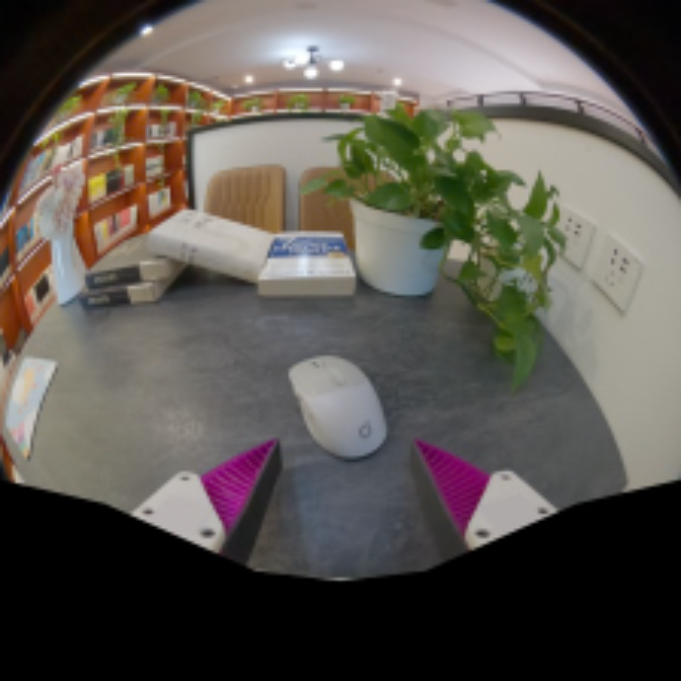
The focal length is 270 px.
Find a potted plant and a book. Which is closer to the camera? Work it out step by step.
Potted plant: at (414, 186), depth ~ 25.1 cm
Book: at (299, 262), depth ~ 40.0 cm
Comparison: 25.1 < 40.0
Closer to the camera: potted plant
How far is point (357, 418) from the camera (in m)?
0.196
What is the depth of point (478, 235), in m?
0.277
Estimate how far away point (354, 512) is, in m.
0.165
